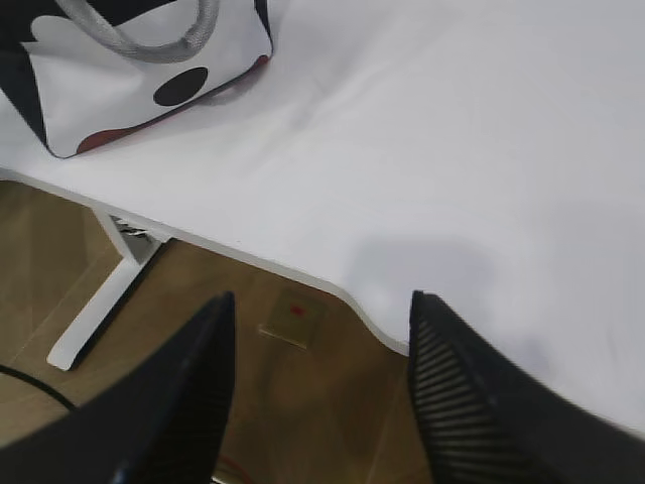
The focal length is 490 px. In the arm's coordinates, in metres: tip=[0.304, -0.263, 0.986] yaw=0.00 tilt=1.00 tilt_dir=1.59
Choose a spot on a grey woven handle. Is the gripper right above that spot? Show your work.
Grey woven handle: pixel (79, 15)
Spot straight below the gripper: (321, 454)
Error right in the image ~ -0.156 m
Error up in the image ~ 0.250 m
Image right, in the arm's axes = (cos(yaw), sin(yaw)) = (cos(0.00), sin(0.00)) = (1.000, 0.000)
Image up, in the arm's axes = (-sin(yaw), cos(yaw)) = (0.000, 1.000)
Move = error right * image right + error up * image up = -0.156 * (1.000, 0.000) + 0.250 * (0.000, 1.000) = (-0.156, 0.250) m
New position = tip + move = (0.304, -0.263) + (-0.156, 0.250) = (0.148, -0.013) m
Distance to move = sqrt((-0.156)**2 + 0.250**2) = 0.295 m
Lined up (within 0.02 m)? 0.295 >= 0.02, so no
